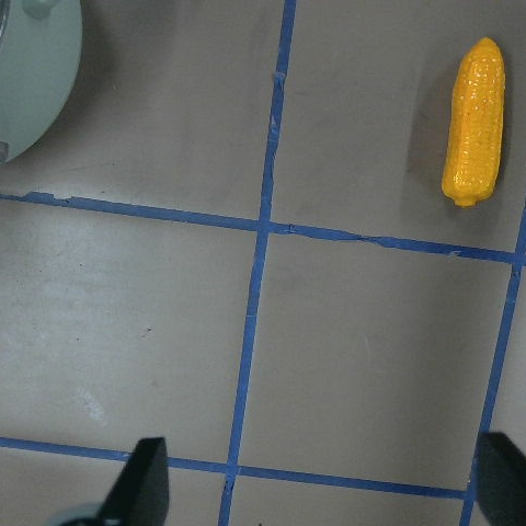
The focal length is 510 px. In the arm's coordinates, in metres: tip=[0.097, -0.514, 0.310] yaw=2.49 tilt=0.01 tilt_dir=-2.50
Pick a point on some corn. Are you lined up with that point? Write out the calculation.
Corn: at (471, 167)
Going straight down, the gripper lands at: (294, 298)
Error right in the picture ≈ 0.147 m
Error up in the picture ≈ 0.114 m
Picture right, in the arm's axes = (cos(yaw), sin(yaw)) = (cos(2.49), sin(2.49)) = (-0.795, 0.606)
Picture up, in the arm's axes = (-sin(yaw), cos(yaw)) = (-0.606, -0.795)
Move = error right · picture right + error up · picture up = 0.147 · (-0.795, 0.606) + 0.114 · (-0.606, -0.795) = (-0.186, -0.002) m
New position = tip + move = (0.097, -0.514) + (-0.186, -0.002) = (-0.089, -0.516) m
Length of the move = √((-0.186)² + (-0.002)²) = 0.186 m
Lined up (within 0.02 m)? 0.186 ≥ 0.02, so no
